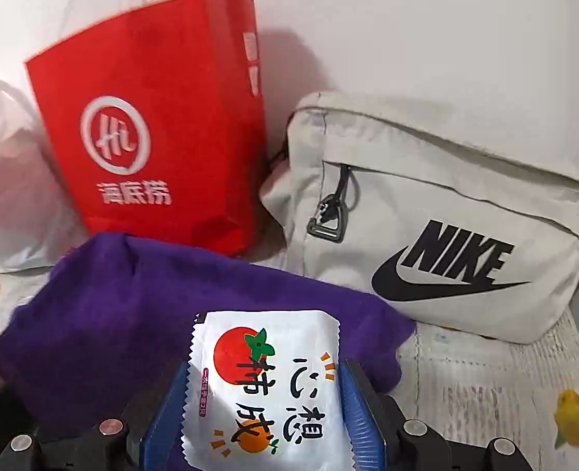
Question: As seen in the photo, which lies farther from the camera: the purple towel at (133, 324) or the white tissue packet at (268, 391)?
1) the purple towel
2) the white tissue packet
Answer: 1)

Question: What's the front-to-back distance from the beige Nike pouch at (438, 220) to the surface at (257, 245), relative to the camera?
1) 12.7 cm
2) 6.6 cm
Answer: 1)

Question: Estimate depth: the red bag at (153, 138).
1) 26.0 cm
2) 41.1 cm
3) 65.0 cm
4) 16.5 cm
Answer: 1)

